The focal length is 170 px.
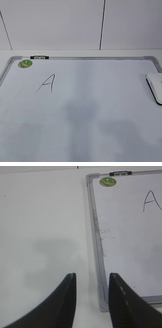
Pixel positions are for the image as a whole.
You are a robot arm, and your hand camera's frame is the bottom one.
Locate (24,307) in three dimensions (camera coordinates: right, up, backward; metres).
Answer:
(-0.107, -0.113, -0.325)

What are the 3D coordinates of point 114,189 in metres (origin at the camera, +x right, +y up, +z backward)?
(0.106, 0.183, -0.521)

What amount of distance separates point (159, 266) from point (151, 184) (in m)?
0.304

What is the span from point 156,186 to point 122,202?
13.3 cm

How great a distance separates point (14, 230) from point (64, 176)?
0.936ft

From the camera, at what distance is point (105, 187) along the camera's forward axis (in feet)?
1.739

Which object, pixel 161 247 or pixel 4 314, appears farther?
pixel 161 247

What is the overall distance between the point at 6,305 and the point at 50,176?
18.22 inches

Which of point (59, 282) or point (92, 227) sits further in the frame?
point (92, 227)

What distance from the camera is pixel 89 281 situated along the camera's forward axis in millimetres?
348

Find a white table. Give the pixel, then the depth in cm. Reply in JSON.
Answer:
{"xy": [32, 233], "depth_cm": 44.0}

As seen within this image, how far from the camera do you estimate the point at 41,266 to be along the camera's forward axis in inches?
14.87

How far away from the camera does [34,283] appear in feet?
1.160

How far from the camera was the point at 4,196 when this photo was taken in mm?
545

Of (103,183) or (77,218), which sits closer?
(77,218)

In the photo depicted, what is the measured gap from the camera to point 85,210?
484 mm

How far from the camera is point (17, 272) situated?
1.219 ft

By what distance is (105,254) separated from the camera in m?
0.381
